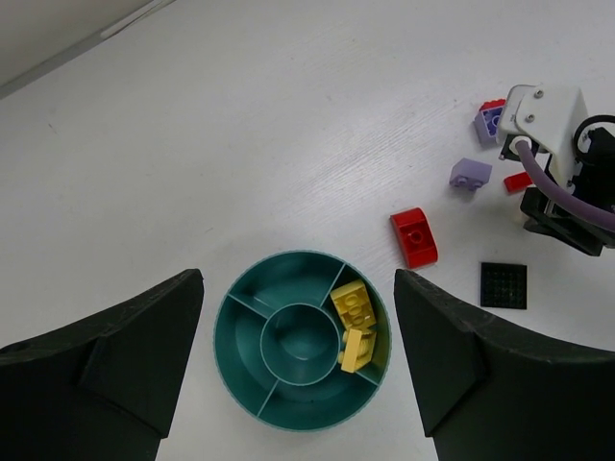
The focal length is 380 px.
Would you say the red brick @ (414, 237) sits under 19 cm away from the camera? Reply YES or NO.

NO

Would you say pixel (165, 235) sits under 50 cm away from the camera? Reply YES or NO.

YES

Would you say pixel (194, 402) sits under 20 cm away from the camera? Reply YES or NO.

NO

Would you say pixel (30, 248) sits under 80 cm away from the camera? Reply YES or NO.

YES

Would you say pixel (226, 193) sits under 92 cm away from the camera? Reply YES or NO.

YES

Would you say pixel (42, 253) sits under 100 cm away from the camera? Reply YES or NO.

YES

